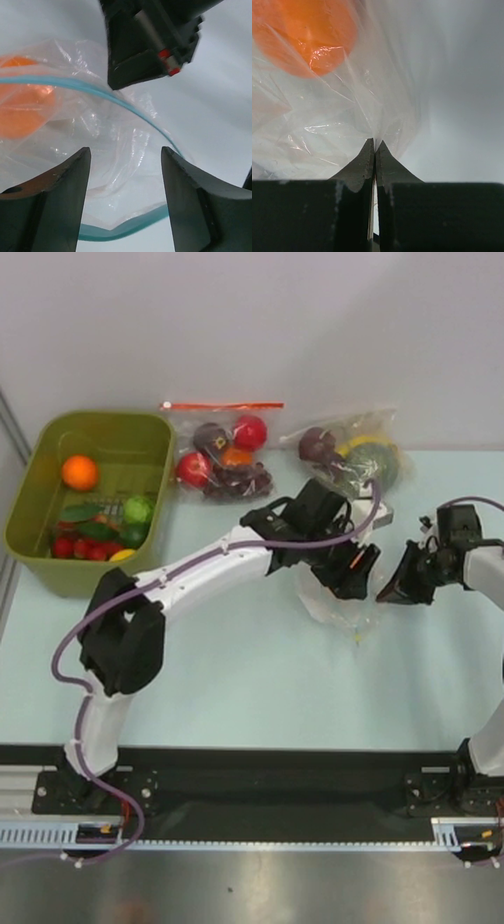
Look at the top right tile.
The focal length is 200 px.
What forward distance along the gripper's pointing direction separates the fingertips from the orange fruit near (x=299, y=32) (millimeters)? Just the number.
78
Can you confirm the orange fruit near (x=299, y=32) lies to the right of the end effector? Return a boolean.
False
